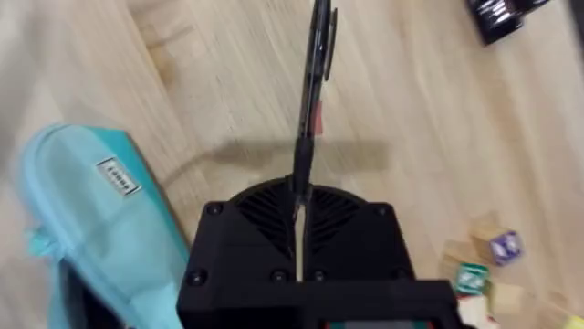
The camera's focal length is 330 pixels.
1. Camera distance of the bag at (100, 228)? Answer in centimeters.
23.6
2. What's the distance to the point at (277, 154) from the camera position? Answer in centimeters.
32.1
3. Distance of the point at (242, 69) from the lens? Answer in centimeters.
31.1
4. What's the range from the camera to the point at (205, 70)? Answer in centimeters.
30.7
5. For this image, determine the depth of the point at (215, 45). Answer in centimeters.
30.6
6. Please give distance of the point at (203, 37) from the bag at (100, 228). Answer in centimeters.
18.2
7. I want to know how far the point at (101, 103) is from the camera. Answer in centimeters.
29.8
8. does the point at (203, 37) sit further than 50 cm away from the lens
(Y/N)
N
